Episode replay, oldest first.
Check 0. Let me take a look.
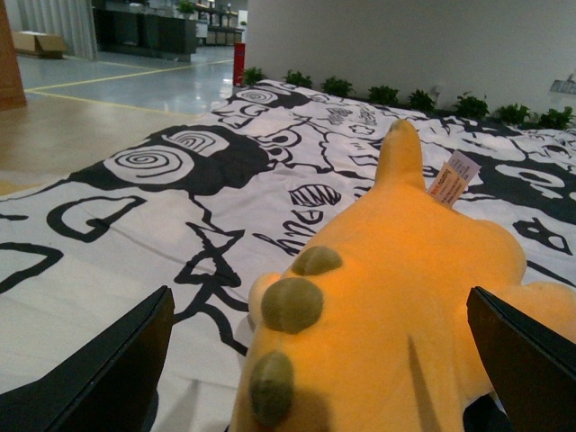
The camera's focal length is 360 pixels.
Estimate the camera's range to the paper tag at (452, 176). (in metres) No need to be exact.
Approx. 0.24 metres.
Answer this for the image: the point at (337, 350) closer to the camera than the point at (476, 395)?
Yes.
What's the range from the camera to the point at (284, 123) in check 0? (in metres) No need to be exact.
Approx. 0.83 metres.
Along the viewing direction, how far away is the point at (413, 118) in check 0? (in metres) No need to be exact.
Approx. 1.08 metres.
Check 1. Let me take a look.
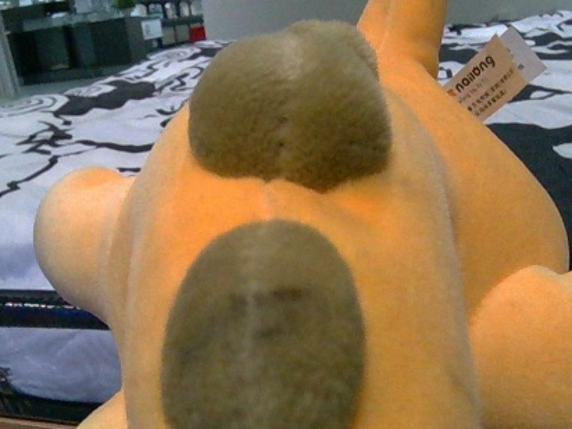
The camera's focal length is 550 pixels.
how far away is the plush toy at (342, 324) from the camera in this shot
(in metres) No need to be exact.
Approx. 0.05 metres.
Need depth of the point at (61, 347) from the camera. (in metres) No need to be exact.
Approx. 0.30 metres.
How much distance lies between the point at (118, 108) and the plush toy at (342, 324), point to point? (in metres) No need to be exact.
Approx. 0.72 metres.
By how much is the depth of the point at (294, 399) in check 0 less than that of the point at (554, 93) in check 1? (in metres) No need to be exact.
0.41 metres.
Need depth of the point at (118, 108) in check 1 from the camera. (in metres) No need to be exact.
Approx. 0.72 metres.
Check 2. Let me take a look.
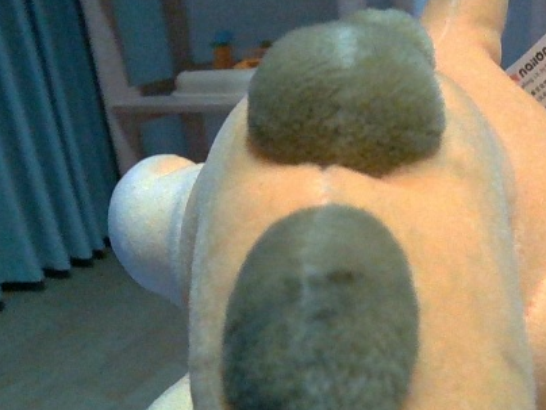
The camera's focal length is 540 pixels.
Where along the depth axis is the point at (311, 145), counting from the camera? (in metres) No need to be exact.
Approx. 0.06 metres.
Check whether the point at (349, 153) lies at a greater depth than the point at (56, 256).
No.
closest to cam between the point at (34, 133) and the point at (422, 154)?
The point at (422, 154).
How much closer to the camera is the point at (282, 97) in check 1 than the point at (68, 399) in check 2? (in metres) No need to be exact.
0.90 metres.
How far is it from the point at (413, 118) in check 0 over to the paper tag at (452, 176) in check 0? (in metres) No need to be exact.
Approx. 0.93 metres.
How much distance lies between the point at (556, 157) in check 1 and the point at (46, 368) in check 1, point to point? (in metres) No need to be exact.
Approx. 0.32 metres.
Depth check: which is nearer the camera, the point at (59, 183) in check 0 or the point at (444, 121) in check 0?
The point at (59, 183) in check 0.
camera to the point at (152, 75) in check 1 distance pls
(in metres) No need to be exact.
Approx. 1.00 metres.
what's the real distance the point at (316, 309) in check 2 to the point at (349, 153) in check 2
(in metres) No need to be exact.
Approx. 0.02 metres.
